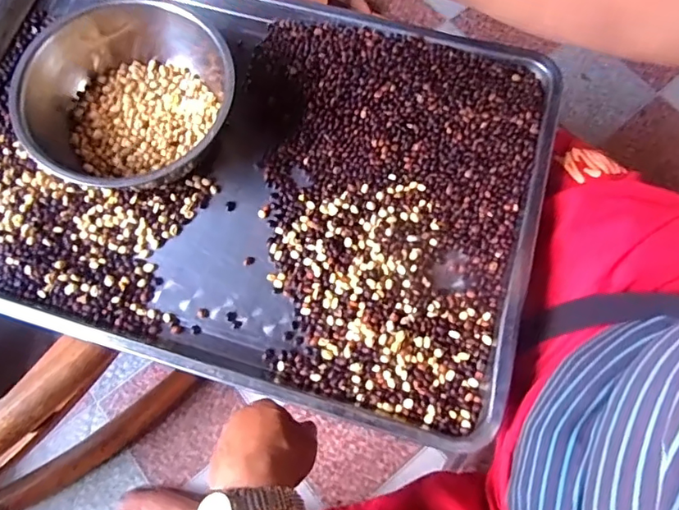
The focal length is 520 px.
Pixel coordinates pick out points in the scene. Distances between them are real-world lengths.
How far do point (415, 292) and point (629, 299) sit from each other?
0.558ft

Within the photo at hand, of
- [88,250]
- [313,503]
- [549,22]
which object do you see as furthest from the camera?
[313,503]

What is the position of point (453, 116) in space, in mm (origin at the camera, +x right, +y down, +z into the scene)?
(110, -135, 507)

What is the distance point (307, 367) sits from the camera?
0.45 meters

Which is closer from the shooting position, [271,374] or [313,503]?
[271,374]

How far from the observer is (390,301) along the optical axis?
461mm

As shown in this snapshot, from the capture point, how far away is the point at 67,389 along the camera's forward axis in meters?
0.46

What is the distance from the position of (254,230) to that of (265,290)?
0.195 feet

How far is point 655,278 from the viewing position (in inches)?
17.95

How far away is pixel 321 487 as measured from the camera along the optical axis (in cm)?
80.6

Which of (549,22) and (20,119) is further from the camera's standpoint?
(20,119)

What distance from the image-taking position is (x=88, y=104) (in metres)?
0.50

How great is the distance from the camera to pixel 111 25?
1.736ft

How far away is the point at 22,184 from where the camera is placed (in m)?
0.48

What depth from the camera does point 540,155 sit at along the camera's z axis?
49.6cm

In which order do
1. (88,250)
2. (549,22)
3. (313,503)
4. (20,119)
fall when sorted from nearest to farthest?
(549,22) → (20,119) → (88,250) → (313,503)

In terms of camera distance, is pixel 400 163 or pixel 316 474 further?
pixel 316 474

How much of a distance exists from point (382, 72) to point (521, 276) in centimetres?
24.1

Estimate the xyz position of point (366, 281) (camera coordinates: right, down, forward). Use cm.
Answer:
(2.3, 2.3, 46.1)

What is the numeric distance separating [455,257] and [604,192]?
147 mm

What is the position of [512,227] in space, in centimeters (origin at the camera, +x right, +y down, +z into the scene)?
(16.1, -2.6, 48.9)

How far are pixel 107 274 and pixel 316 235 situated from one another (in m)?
0.19

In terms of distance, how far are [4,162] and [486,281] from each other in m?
0.48
